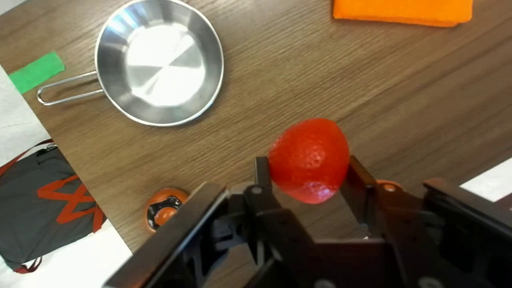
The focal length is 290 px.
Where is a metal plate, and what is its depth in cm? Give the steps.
Location: (161, 57)
Edge pixels: (95, 63), (223, 63)
Apparent span = 223 − 95 = 128 px
Real span ≈ 13.6 cm
Distance = focal length × real span ÷ apparent span = 290 × 13.6 ÷ 128 = 30.8 cm
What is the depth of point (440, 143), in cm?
38.2
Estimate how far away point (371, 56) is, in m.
0.357
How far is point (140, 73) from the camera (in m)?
0.338
